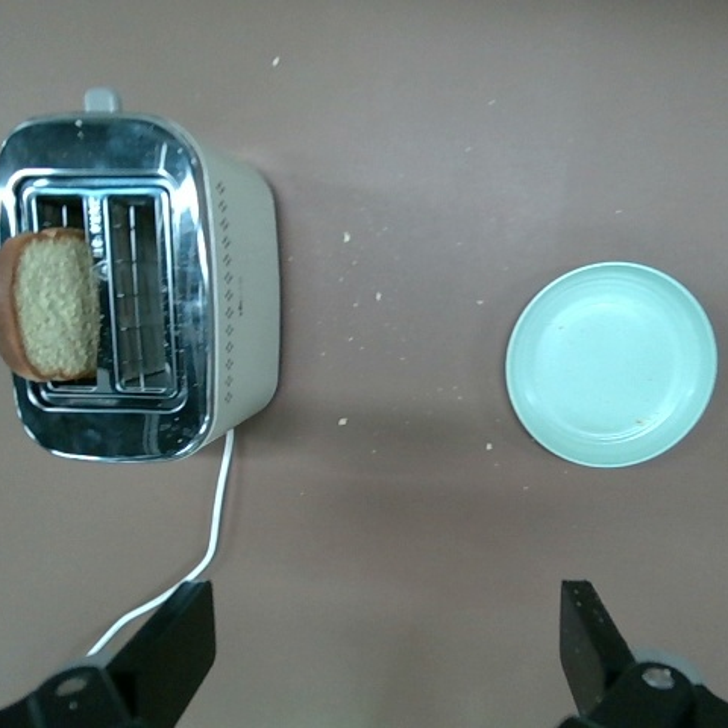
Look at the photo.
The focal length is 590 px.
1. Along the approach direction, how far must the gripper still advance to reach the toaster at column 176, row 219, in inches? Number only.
9.9
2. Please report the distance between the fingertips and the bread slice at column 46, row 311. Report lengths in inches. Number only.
13.9
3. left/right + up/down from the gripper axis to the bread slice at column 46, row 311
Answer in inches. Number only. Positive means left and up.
[9.8, 3.2]
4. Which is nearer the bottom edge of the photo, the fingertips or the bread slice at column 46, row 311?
the fingertips
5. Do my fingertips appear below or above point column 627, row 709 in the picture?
above
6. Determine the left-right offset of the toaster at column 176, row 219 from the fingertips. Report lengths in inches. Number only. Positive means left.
6.4
